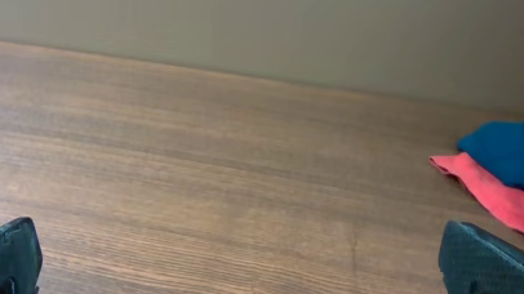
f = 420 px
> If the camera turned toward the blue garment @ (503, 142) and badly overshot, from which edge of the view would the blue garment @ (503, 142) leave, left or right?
left
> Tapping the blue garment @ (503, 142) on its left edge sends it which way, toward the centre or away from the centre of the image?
away from the centre
